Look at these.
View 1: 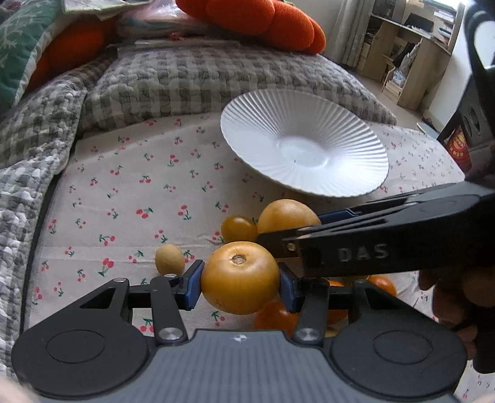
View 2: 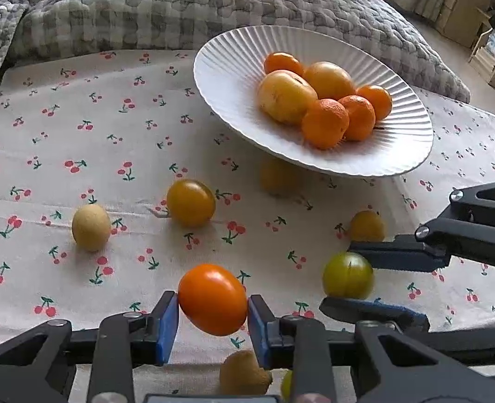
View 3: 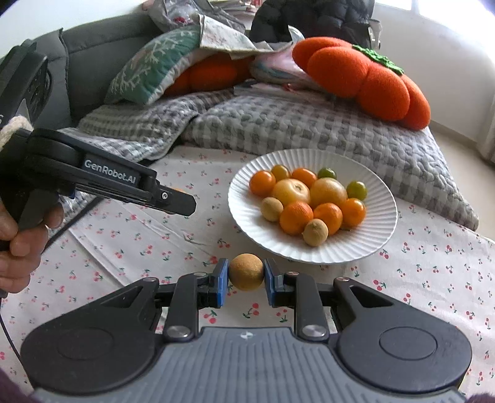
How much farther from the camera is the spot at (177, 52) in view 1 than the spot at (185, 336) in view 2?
0.163 metres
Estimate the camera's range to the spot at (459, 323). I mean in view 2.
0.207 metres
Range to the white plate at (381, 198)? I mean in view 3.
0.261 metres
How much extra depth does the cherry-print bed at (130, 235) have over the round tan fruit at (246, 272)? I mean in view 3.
0.160 metres
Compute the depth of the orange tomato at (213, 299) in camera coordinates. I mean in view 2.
0.143 metres
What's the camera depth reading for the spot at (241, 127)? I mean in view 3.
0.406 metres
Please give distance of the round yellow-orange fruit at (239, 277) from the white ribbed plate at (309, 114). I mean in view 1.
0.279 metres
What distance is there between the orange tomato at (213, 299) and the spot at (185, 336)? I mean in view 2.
0.049 metres
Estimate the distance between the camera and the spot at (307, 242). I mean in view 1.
0.096 metres
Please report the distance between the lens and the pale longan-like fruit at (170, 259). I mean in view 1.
0.169 metres
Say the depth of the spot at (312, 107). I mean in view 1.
0.321 metres
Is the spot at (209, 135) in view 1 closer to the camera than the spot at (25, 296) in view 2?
no
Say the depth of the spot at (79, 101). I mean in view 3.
0.606 metres
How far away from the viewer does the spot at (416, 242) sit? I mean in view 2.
0.156 metres
